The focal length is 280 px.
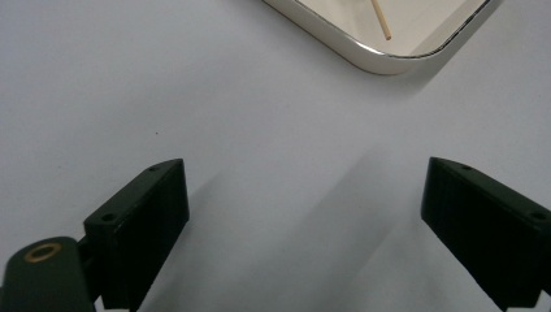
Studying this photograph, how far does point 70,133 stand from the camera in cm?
11.9

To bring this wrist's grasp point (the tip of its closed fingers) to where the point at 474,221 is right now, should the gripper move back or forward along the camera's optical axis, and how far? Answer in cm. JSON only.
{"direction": "back", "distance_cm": 4.1}

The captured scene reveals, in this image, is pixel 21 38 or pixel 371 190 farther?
pixel 21 38

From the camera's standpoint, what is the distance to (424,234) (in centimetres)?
11.1

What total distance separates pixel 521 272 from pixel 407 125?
8.3 centimetres

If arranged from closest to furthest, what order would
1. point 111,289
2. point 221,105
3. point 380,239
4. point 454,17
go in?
point 111,289 < point 380,239 < point 221,105 < point 454,17

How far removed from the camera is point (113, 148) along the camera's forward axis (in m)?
0.117

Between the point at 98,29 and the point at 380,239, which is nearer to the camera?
the point at 380,239

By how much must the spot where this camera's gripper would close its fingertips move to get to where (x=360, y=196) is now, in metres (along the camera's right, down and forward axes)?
(0.025, 0.009, 0.003)

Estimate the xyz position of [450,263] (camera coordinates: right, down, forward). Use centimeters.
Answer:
(6.7, 4.1, 10.7)

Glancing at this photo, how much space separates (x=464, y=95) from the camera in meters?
0.144

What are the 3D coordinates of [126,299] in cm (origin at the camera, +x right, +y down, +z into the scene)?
(-3.4, 3.2, 6.3)

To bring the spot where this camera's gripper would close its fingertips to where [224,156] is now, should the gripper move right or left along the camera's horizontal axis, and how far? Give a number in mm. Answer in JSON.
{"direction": "left", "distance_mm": 31}

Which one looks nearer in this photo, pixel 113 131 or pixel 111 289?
pixel 111 289

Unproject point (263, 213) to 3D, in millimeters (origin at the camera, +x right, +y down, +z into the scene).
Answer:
(-5, 22, 110)

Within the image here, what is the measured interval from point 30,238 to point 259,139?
91 millimetres

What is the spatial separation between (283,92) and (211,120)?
37mm

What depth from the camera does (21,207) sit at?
4.11 inches

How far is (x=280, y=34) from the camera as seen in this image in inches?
6.00

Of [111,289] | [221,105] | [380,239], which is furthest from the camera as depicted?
[221,105]

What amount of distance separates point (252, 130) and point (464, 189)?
82 millimetres

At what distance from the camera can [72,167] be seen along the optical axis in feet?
0.369

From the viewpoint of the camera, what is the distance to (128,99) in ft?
0.420

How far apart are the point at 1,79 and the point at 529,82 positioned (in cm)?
26.3

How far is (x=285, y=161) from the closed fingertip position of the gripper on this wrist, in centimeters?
1.0

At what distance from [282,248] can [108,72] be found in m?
0.115

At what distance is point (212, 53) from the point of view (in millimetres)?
143
